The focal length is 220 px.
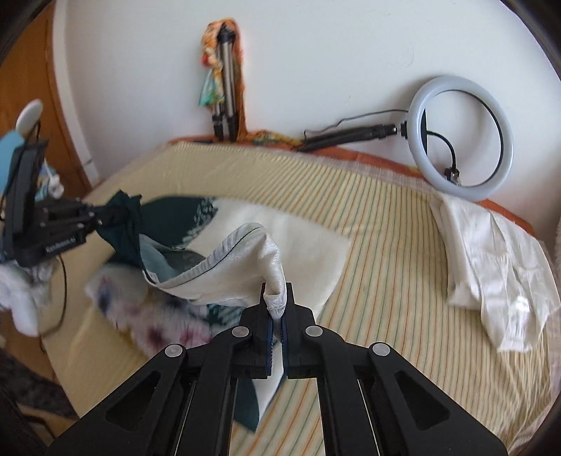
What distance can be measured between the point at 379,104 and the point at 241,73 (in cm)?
31.2

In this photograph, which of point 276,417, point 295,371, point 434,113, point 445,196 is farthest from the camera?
point 434,113

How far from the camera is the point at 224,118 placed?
1.592 feet

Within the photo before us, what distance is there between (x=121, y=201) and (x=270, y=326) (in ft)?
0.731

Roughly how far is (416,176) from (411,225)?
16.7 cm

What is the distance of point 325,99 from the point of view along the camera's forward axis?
393 mm

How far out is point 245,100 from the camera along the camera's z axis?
0.467 metres

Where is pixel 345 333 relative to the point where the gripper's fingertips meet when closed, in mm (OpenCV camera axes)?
(57, 47, 29)

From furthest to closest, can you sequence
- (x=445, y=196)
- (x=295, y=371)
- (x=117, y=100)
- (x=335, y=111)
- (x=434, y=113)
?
(x=117, y=100), (x=335, y=111), (x=434, y=113), (x=445, y=196), (x=295, y=371)

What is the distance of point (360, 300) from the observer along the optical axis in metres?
0.178

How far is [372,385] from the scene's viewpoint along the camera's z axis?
5.4 centimetres

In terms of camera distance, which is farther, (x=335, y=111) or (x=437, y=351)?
(x=335, y=111)

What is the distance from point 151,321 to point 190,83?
0.634m

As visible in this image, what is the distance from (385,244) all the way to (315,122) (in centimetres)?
34.6

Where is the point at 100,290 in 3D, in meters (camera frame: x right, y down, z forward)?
(-0.215, 0.070, 0.192)

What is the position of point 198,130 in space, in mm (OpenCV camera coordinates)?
(-246, -330, 602)

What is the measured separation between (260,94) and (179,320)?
0.502 m

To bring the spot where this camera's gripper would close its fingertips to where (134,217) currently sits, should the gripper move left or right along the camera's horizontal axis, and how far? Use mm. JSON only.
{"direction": "left", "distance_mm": 158}

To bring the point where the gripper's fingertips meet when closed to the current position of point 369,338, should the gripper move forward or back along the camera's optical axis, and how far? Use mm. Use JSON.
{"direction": "forward", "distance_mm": 22}

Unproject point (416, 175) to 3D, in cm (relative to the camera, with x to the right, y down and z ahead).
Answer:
(27.7, -11.3, 34.6)

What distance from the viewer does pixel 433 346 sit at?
13.3cm

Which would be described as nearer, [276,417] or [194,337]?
[276,417]

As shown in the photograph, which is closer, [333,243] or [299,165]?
[333,243]

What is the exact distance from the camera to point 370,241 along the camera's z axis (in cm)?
22.9

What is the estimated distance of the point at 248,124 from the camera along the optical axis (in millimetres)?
512

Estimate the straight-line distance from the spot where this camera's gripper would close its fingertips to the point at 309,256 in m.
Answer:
0.090

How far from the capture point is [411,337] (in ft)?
0.469
